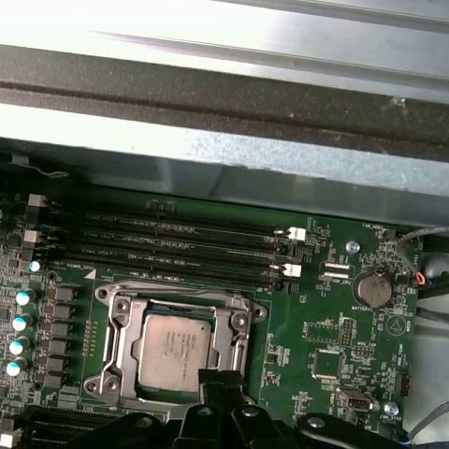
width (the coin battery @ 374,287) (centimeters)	2.3
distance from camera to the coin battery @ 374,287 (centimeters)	21.8
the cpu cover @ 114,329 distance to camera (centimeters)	21.6
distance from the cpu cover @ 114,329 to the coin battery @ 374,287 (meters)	0.155
